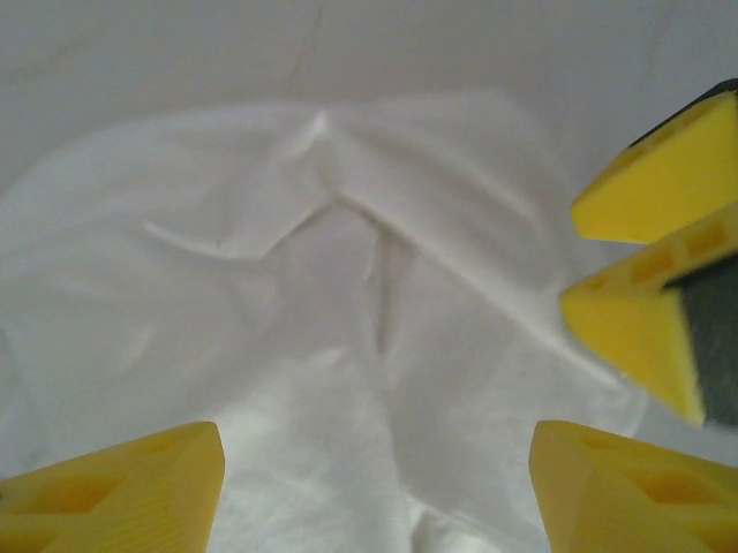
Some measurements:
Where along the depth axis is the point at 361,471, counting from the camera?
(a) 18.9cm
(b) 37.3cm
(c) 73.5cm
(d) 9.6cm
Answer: a
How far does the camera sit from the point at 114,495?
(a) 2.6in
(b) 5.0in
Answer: a
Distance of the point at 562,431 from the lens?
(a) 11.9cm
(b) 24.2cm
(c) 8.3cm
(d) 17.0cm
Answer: c
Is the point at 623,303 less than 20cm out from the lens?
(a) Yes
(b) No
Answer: a
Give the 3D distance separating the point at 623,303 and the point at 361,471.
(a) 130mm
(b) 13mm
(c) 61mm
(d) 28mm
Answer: a
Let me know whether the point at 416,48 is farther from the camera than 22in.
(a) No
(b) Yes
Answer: a
